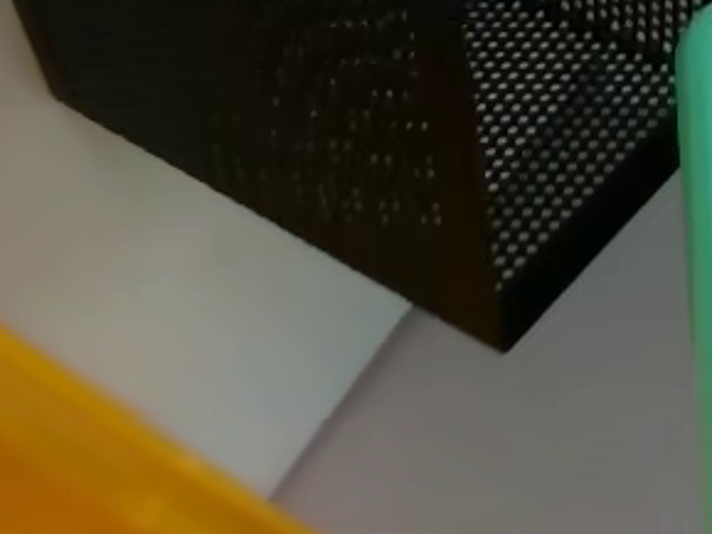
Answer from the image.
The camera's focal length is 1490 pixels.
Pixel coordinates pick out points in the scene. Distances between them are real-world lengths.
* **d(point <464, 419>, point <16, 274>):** 15.6 centimetres
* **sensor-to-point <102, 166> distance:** 30.8 centimetres
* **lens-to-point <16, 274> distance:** 30.4 centimetres
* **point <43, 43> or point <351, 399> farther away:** point <351, 399>
